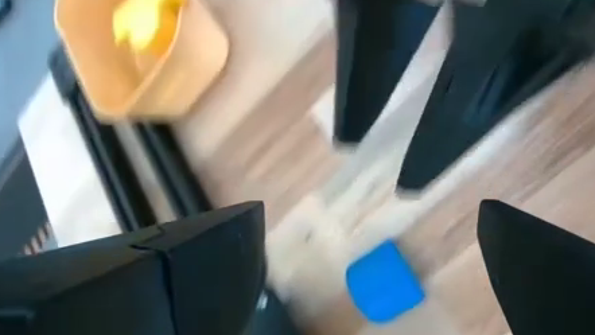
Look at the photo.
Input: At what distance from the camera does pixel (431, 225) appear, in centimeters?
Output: 24.1
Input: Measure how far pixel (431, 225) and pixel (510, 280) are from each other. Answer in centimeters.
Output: 15.7
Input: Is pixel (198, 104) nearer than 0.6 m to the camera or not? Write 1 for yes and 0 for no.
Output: 1
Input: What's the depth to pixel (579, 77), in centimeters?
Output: 20.7
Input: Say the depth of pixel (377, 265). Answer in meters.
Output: 0.248
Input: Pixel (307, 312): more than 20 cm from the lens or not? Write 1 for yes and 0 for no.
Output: 1
